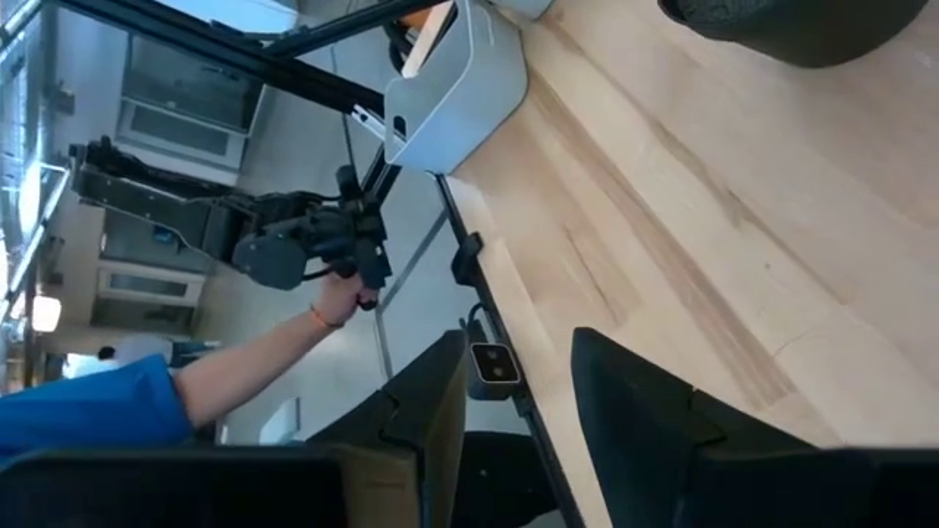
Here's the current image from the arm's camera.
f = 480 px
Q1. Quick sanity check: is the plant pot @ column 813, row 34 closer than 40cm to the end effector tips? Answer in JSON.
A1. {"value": true}

